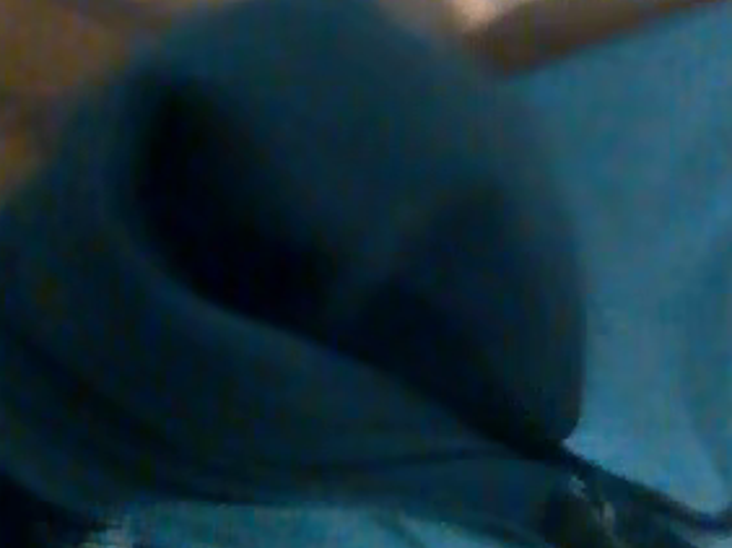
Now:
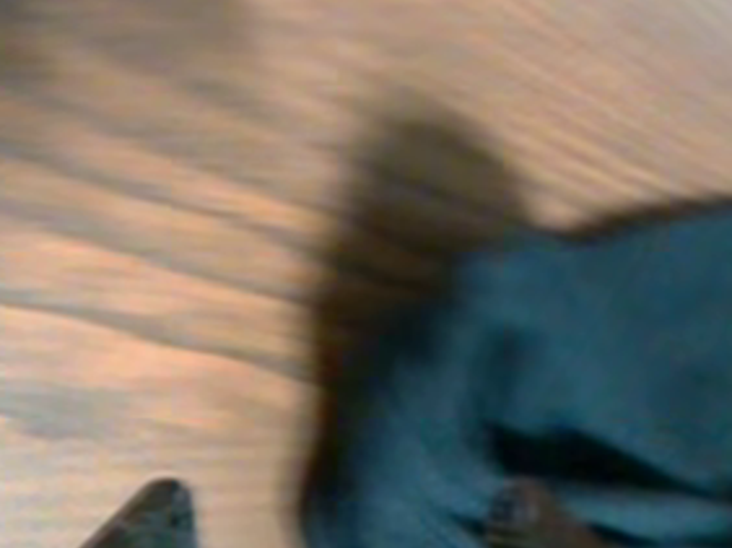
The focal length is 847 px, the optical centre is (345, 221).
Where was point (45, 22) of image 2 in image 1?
out of view
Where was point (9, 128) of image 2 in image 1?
out of view
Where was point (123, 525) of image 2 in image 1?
on the gripper
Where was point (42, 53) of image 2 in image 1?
out of view
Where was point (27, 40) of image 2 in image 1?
out of view
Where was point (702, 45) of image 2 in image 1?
out of view
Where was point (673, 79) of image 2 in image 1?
out of view
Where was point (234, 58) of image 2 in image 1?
out of view
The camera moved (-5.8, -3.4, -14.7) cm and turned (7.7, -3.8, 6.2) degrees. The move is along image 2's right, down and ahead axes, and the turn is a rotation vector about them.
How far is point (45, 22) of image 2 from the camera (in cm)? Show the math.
In image 1: out of view, so can't triangulate
Depth by eye ≈ 14.5 cm
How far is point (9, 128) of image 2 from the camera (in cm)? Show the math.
In image 1: out of view, so can't triangulate
Depth by eye ≈ 14.5 cm
